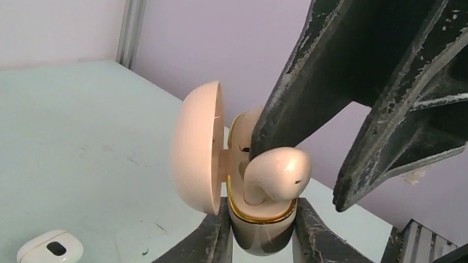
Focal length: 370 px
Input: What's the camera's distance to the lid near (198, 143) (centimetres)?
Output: 10.7 centimetres
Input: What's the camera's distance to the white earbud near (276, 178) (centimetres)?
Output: 9.7 centimetres
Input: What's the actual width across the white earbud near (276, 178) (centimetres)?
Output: 1.9 centimetres
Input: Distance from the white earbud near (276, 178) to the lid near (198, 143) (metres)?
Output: 0.026 metres
